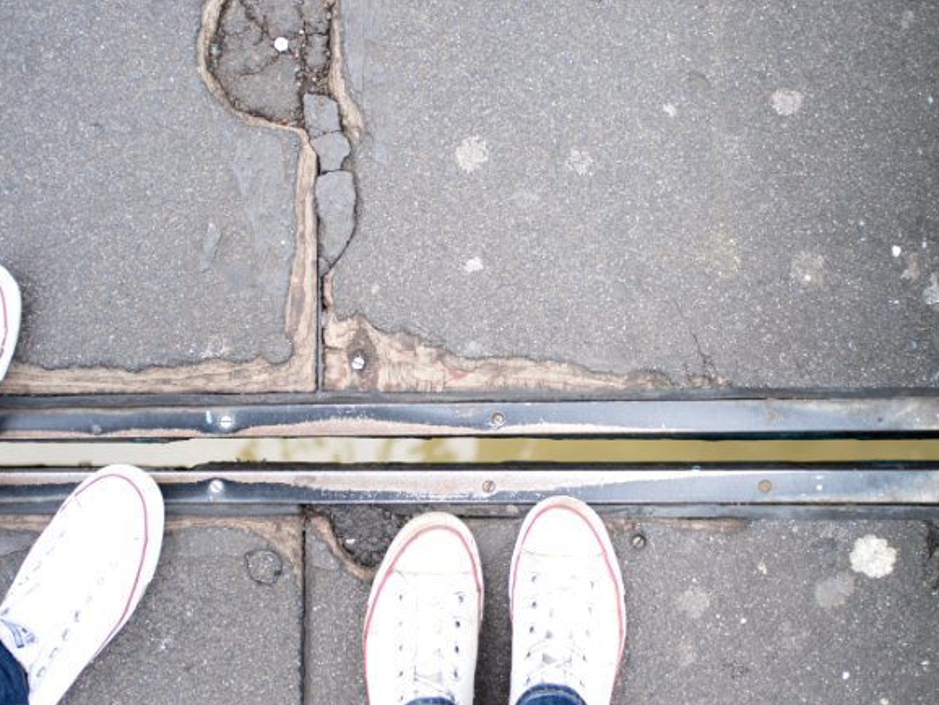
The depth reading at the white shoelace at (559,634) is ninety-six centimetres.
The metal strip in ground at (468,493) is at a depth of one hundred two centimetres.
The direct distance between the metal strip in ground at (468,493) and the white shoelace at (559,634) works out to fifteen centimetres.
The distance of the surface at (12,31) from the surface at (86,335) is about thirty centimetres.
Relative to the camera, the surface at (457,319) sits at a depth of one hundred one centimetres.
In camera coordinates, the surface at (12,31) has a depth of one hundred three centimetres.
